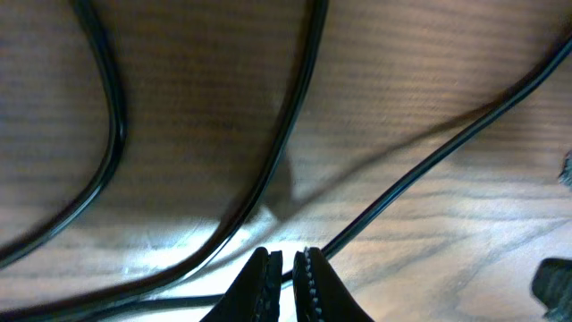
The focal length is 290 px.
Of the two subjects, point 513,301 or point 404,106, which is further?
point 513,301

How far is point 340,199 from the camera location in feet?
0.39

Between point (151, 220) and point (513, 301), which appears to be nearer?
point (151, 220)

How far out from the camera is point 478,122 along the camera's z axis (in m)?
0.13

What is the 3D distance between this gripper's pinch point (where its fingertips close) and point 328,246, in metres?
0.03

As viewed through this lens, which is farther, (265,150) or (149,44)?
(265,150)

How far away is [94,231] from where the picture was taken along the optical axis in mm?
93

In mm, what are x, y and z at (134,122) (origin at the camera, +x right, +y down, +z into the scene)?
(-46, -12, 86)

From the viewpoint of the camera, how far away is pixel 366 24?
0.321 ft

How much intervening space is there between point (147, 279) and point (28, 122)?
0.205ft

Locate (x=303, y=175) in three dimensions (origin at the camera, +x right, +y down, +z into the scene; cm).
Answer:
(0.6, 0.5, 10.9)

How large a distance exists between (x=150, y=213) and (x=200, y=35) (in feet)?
0.19

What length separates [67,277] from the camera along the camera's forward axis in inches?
3.75

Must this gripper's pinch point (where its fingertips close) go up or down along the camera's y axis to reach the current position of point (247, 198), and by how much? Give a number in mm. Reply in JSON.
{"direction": "up", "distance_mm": 20}

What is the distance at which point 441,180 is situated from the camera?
13.2 cm

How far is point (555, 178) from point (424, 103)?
10.6 cm

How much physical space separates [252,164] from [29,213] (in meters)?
0.07

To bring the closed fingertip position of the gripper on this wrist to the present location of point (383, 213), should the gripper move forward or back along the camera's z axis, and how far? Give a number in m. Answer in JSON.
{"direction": "forward", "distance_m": 0.033}

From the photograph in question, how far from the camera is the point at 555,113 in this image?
0.14m

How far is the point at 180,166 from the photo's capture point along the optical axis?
0.310ft

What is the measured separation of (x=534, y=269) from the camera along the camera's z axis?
0.592ft

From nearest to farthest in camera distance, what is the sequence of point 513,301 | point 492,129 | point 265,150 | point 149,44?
point 149,44
point 265,150
point 492,129
point 513,301

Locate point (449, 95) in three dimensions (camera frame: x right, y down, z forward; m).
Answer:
(0.066, -0.027, 0.118)

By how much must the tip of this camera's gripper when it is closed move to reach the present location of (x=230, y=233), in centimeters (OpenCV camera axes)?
(-2.0, -0.7, 1.2)

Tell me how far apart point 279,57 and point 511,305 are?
8.51 inches

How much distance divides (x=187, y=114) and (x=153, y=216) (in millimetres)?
37

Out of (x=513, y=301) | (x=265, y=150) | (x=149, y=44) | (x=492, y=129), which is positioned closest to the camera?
(x=149, y=44)
